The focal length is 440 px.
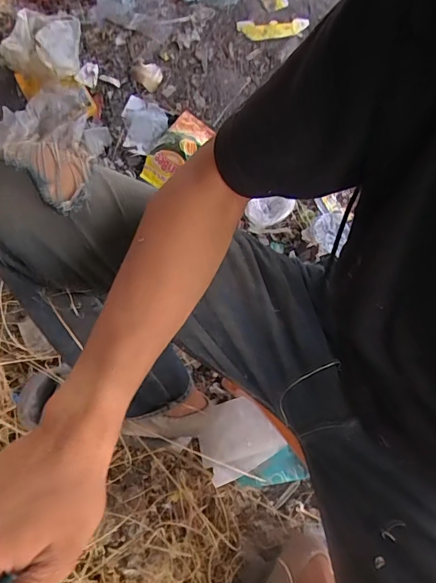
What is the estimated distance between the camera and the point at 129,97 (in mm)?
970

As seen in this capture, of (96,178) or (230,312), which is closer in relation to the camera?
(96,178)

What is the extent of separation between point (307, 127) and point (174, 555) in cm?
66.0

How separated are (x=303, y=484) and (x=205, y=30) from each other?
0.985 m

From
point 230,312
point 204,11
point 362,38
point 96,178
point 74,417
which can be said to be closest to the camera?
point 362,38

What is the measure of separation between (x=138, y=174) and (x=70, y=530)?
77.6 cm

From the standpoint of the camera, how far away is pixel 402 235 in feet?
1.044

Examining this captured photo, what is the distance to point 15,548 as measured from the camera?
254 millimetres

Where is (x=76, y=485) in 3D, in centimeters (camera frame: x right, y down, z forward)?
(-9.2, 12.5, 28.5)

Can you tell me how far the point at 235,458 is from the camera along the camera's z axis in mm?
745

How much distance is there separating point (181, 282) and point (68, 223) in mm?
124

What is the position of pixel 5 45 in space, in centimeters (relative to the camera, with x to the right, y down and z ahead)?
(-45.6, -52.6, 93.7)

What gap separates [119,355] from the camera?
0.323m

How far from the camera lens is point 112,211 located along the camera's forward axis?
1.357ft

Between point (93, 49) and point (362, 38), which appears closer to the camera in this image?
point (362, 38)

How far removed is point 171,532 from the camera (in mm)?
703

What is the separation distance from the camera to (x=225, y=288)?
467mm

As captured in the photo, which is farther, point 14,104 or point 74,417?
point 14,104

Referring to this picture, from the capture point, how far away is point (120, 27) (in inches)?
39.80

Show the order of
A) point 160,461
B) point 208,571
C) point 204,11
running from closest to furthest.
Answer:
point 208,571 < point 160,461 < point 204,11

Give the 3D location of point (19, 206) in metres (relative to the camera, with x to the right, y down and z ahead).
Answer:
(-0.175, -0.074, 0.386)

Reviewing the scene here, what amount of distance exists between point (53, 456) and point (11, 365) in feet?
1.894

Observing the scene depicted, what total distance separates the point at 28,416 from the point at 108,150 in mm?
553
